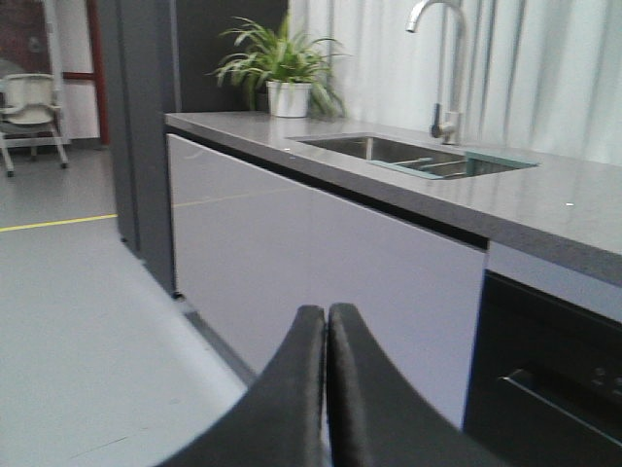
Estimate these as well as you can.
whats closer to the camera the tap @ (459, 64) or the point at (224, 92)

the tap @ (459, 64)

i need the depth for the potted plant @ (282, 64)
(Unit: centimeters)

182.9 centimeters

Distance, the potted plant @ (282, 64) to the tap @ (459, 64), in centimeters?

70.9 centimeters

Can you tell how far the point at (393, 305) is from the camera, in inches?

38.4 inches

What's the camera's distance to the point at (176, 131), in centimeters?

186.7 centimeters

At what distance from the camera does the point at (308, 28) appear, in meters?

2.115 meters

